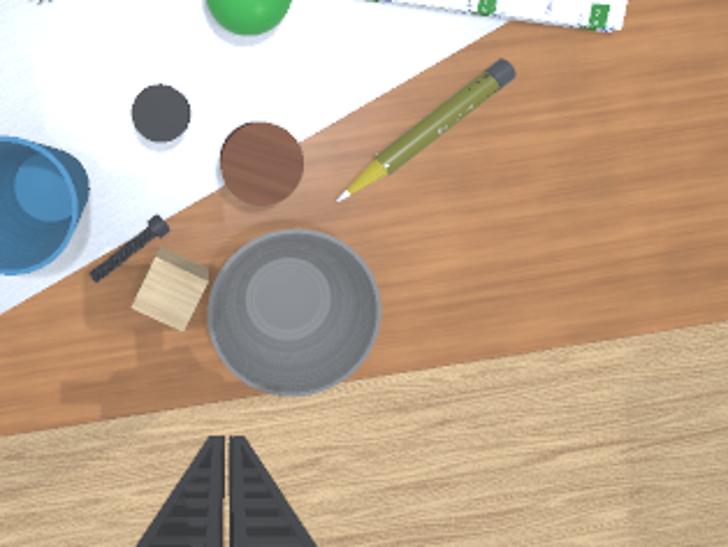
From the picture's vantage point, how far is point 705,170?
0.55 metres

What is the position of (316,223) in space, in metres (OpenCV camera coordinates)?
(-0.038, -0.037, 0.495)

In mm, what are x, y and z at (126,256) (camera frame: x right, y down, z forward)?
(-167, -12, 457)

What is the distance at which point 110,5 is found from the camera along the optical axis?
42.7 cm

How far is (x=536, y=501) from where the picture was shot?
4.559ft

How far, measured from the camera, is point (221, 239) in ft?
1.58

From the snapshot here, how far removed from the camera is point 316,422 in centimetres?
126.0

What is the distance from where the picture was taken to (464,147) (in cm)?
50.6

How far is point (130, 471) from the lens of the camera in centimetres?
120.5

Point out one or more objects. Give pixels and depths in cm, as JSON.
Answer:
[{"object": "cup", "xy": [10, 202], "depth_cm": 42.6}, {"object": "marker", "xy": [434, 124], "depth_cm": 48.1}, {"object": "bolt", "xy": [130, 246], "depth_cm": 45.6}, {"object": "cylinder", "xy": [260, 163], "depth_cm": 42.3}, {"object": "bowl", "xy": [293, 311], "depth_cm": 50.2}, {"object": "cube", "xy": [172, 288], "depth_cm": 44.4}]

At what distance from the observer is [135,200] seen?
46.0 cm
